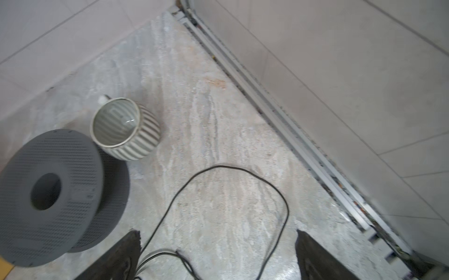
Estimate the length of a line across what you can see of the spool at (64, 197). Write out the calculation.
True size: about 18.7 cm
Endpoints: (64, 129), (64, 253)
Size in pixels = 253 - 129 = 124 px
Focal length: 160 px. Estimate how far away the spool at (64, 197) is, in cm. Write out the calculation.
Depth = focal length * true size / size in pixels = 160 * 18.7 / 124 = 24.1 cm
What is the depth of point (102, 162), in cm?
25.5
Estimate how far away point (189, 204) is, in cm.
28.4
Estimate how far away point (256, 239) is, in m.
0.26
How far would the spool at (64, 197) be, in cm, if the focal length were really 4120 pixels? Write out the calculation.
Depth = focal length * true size / size in pixels = 4120 * 18.7 / 124 = 621.3 cm
